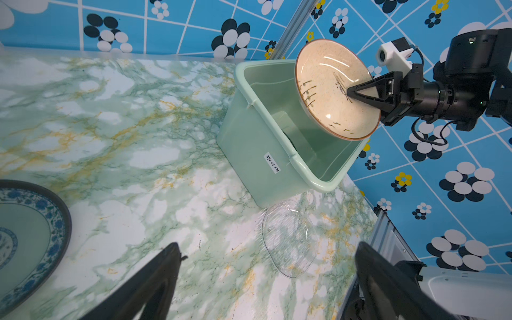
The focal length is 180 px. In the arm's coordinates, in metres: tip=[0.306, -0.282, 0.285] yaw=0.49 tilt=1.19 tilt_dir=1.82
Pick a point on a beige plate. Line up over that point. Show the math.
Beige plate: at (332, 91)
Going straight down, the gripper lands at: (176, 283)
Error right in the image: about 0.150 m
Error up in the image: about 0.256 m
Image right, in the arm's axes = (cos(yaw), sin(yaw)) = (cos(0.49), sin(0.49)) = (0.882, 0.471)
Image up, in the arm's axes = (-sin(yaw), cos(yaw)) = (-0.471, 0.882)
Move = error right * image right + error up * image up = 0.150 * (0.882, 0.471) + 0.256 * (-0.471, 0.882) = (0.012, 0.296) m
New position = tip + move = (0.306, -0.282) + (0.012, 0.296) = (0.318, 0.014) m
Length of the move = sqrt(0.012^2 + 0.296^2) = 0.296 m
Lined up before the move (within 0.02 m)? 0.296 >= 0.02, so no
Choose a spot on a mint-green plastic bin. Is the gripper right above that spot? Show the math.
Mint-green plastic bin: at (266, 116)
Going straight down, the gripper lands at: (176, 283)
Error right in the image: about 0.045 m
Error up in the image: about 0.191 m
Image right, in the arm's axes = (cos(yaw), sin(yaw)) = (cos(0.49), sin(0.49)) = (0.882, 0.471)
Image up, in the arm's axes = (-sin(yaw), cos(yaw)) = (-0.471, 0.882)
Move = error right * image right + error up * image up = 0.045 * (0.882, 0.471) + 0.191 * (-0.471, 0.882) = (-0.050, 0.190) m
New position = tip + move = (0.306, -0.282) + (-0.050, 0.190) = (0.256, -0.092) m
Length of the move = sqrt((-0.050)^2 + 0.190^2) = 0.196 m
Lined up (within 0.02 m)? 0.196 >= 0.02, so no
